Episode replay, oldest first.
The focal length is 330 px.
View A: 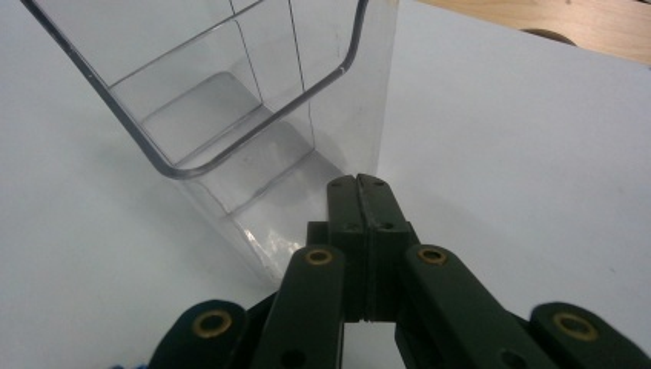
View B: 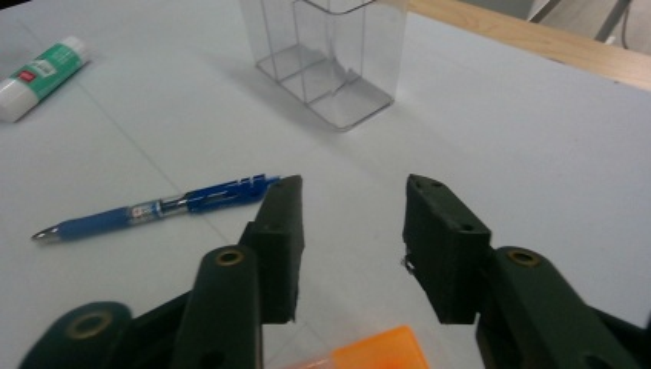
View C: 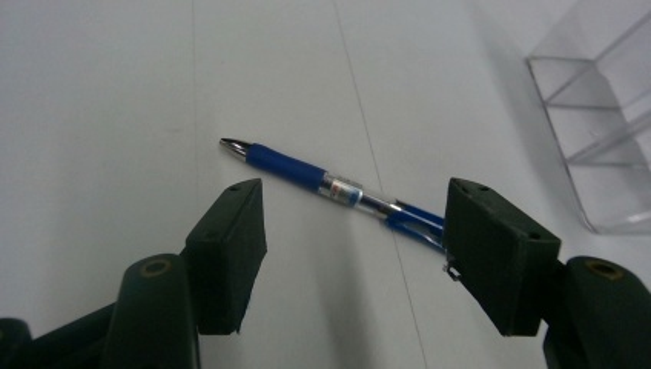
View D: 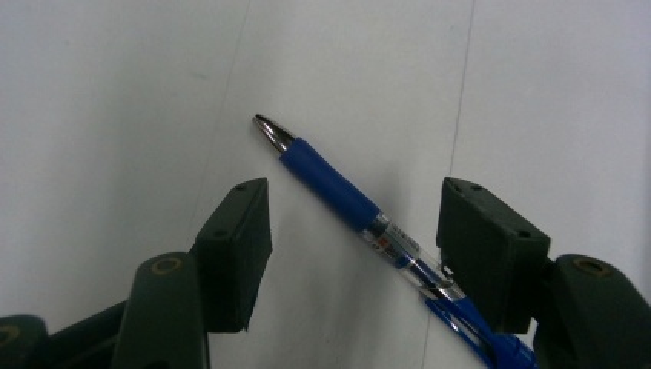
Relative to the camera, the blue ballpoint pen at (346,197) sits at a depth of 4.6 inches.
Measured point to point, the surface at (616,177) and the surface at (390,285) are 4.4 inches apart.
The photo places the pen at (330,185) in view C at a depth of 6.4 inches.
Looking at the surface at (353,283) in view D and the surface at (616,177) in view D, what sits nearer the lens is the surface at (353,283) in view D.
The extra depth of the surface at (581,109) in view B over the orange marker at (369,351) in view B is 4.3 inches.
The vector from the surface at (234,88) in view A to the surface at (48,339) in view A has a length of 5.7 inches.
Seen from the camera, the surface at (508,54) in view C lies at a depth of 9.0 inches.
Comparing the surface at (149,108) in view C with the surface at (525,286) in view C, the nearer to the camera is the surface at (525,286) in view C.
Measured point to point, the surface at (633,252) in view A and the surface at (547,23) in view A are 6.9 inches apart.
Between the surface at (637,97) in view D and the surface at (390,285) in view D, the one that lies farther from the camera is the surface at (637,97) in view D.
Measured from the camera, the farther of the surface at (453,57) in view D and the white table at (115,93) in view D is the surface at (453,57) in view D.
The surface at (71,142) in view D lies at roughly 4.5 inches from the camera.
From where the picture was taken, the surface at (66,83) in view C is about 6.9 inches away.
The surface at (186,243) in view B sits 7.6 inches from the camera.
